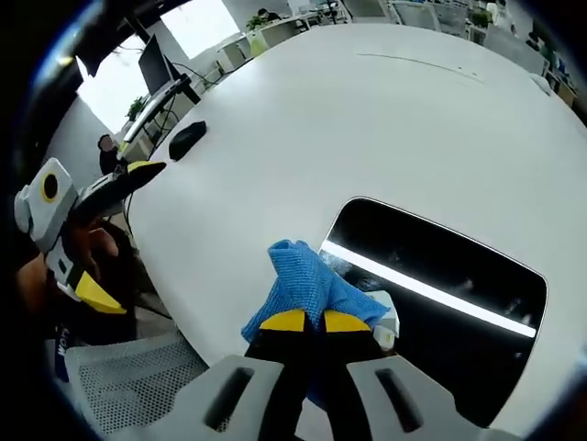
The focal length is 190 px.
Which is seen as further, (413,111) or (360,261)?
(413,111)

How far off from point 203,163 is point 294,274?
262mm

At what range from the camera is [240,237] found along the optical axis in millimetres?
186

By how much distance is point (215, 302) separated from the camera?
16.5cm

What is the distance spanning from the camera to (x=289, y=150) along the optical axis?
0.712ft

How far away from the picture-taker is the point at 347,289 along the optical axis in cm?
10.6

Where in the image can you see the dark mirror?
(449, 303)

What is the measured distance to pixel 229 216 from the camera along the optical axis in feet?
0.667

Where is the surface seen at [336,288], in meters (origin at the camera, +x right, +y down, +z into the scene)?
(0.019, 0.037, 0.106)

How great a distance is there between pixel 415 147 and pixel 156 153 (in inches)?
25.18

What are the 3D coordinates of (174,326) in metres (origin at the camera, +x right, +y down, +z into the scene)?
(-0.158, 0.128, 0.174)

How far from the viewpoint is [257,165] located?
0.223 metres

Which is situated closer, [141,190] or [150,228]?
[150,228]

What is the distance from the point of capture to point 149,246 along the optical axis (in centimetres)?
24.8

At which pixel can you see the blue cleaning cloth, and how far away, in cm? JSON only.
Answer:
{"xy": [307, 288], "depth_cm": 10.1}

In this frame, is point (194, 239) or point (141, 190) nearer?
point (194, 239)

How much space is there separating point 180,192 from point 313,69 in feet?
1.184

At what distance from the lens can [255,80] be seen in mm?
391

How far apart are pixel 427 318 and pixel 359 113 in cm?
23.3
